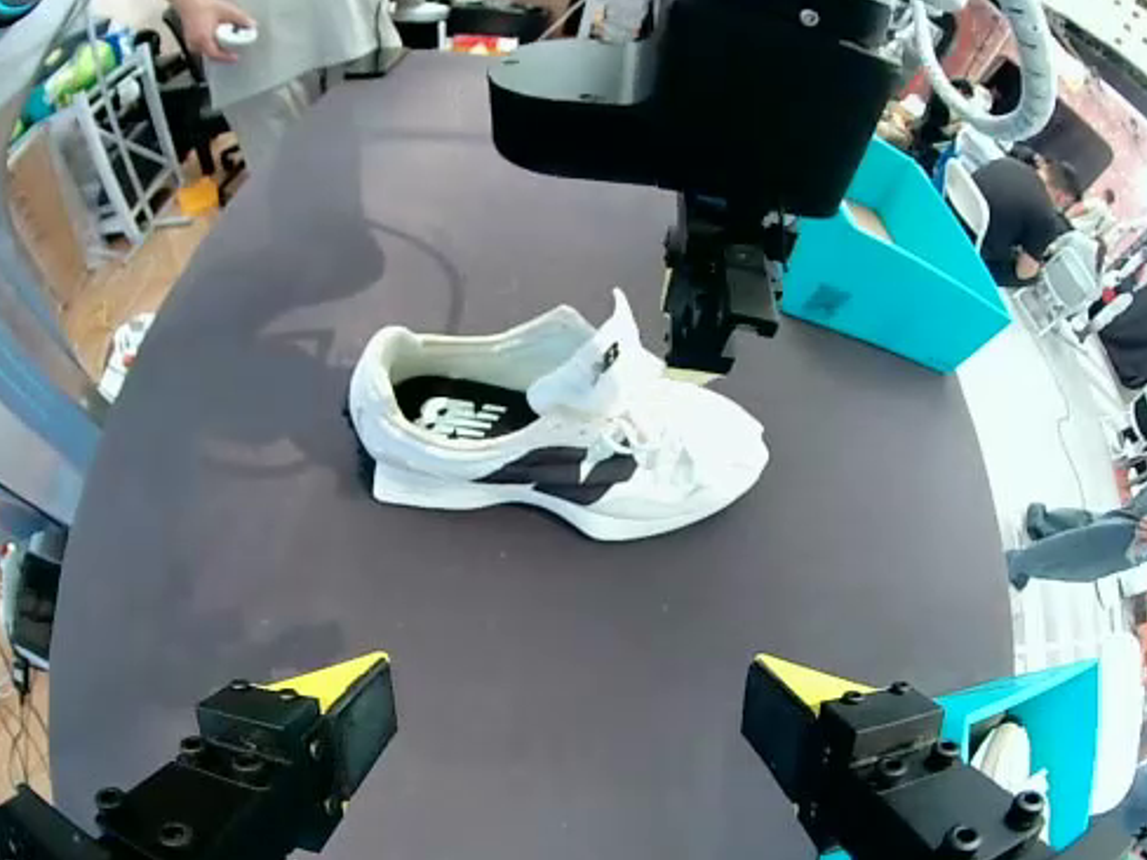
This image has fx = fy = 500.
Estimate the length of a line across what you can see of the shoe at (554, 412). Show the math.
Real size: about 13.7 cm
Edge pixels: (540, 318), (572, 525)
Size in the image = sqrt((572 - 540)^2 + (525 - 318)^2) = 209 px
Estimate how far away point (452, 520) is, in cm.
33.2
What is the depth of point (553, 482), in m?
0.303
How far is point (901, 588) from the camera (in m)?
0.387
